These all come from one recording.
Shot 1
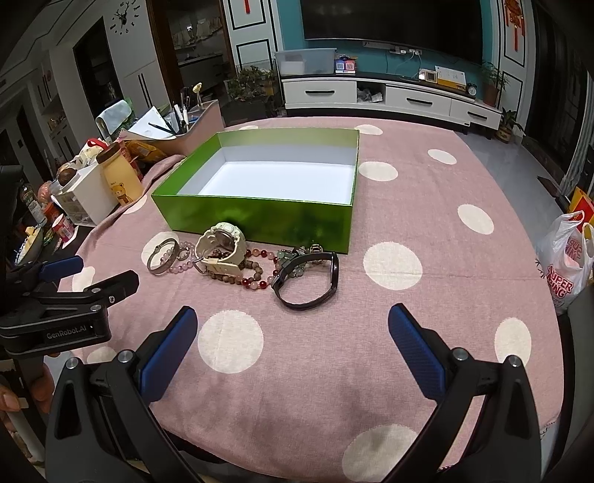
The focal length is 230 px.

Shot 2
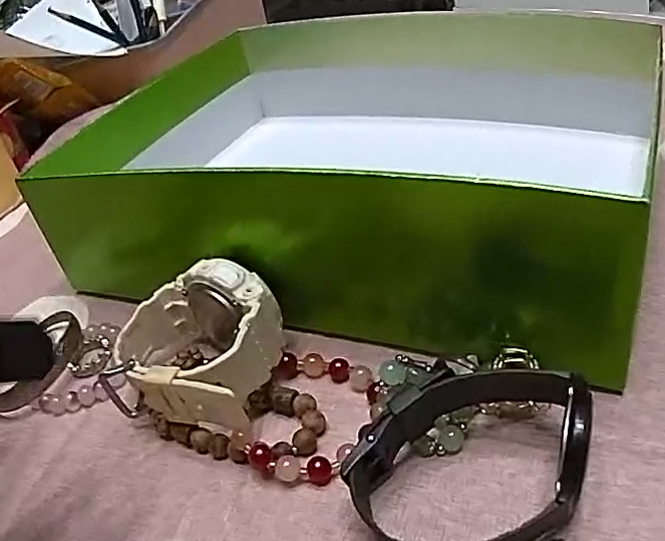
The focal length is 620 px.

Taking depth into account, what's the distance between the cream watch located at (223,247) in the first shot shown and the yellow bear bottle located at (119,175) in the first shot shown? 32 cm
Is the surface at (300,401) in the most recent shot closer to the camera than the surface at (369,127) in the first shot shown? Yes
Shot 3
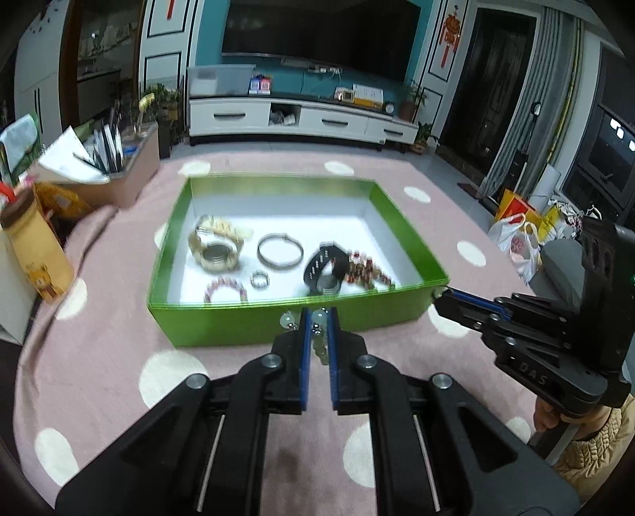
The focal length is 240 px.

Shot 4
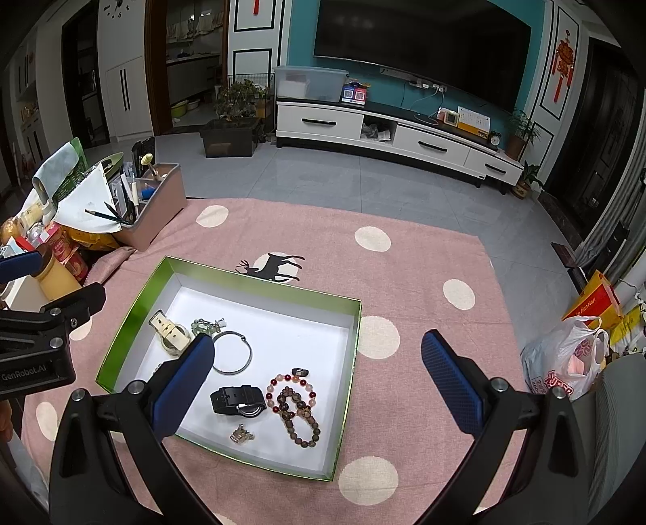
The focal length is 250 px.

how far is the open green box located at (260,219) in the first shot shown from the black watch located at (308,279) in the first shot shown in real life 9 cm
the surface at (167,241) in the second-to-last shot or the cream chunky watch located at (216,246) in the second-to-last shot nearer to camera The surface at (167,241) in the second-to-last shot
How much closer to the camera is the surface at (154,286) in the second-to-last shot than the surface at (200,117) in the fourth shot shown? 215 cm
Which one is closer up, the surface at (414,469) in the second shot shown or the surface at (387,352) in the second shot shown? The surface at (414,469) in the second shot shown
